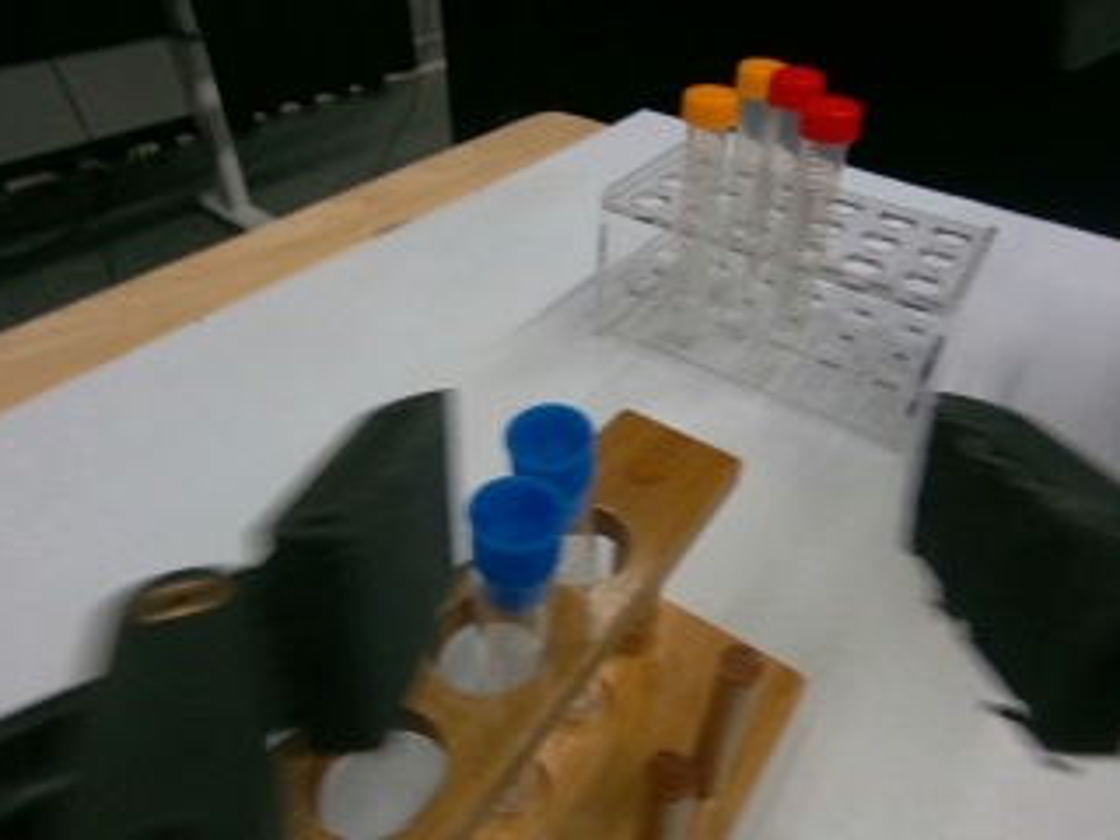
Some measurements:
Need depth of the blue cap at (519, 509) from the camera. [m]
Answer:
0.125 m
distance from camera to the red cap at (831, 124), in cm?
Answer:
27.0 cm
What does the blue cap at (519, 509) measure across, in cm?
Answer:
1.4 cm
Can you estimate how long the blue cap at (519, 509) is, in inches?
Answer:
0.8 in
